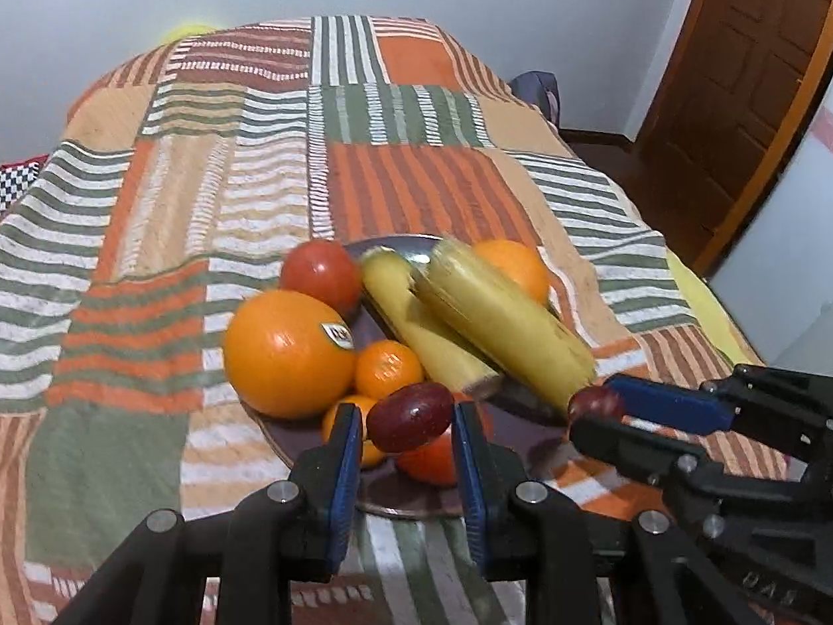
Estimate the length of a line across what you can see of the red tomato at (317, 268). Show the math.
True size ≈ 4.8 cm
Edge pixels: (287, 254), (360, 289)
Size in pixels = √((360 − 287)² + (289 − 254)²) = 81 px
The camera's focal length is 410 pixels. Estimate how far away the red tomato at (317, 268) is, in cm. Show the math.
Distance = focal length × true size ÷ size in pixels = 410 × 4.8 ÷ 81 = 24.3 cm
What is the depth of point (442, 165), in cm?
39.1
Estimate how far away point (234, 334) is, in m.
0.175
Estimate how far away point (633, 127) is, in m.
1.869
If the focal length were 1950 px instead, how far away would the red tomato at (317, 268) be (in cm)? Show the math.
Distance = focal length × true size ÷ size in pixels = 1950 × 4.8 ÷ 81 = 115.6 cm
